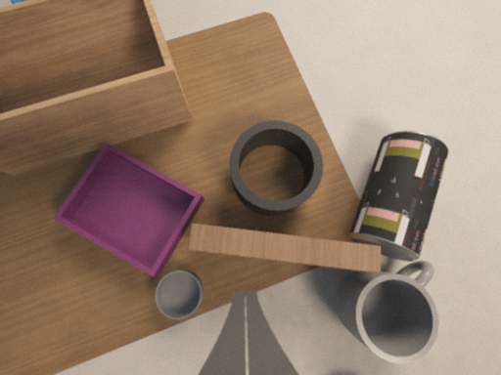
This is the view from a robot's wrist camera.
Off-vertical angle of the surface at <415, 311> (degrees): 1
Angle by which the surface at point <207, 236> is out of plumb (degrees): 90
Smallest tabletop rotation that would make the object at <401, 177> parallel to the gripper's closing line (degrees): 65
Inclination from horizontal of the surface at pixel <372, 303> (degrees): 0
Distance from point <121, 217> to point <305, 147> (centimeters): 21
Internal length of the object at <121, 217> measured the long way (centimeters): 11
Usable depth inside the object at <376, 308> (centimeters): 5
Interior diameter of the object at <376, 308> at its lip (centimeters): 6
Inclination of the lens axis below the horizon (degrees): 78
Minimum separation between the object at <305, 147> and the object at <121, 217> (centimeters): 3
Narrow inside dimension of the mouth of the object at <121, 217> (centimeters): 8
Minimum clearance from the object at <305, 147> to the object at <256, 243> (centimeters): 2
